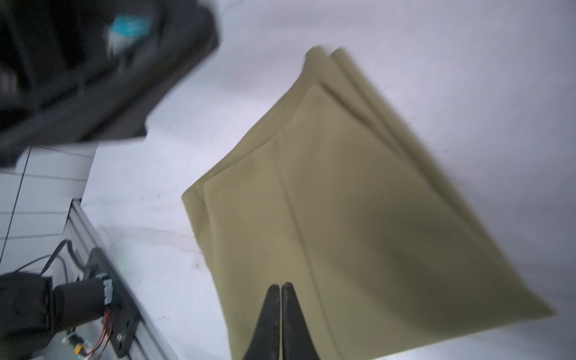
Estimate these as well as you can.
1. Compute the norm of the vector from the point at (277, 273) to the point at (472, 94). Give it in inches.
8.0in
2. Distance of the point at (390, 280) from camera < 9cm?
no
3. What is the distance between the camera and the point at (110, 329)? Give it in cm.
31.8cm
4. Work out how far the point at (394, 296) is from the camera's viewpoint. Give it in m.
0.148m
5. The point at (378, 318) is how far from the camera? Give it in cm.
15.0cm
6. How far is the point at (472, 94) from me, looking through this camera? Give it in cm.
14.1cm
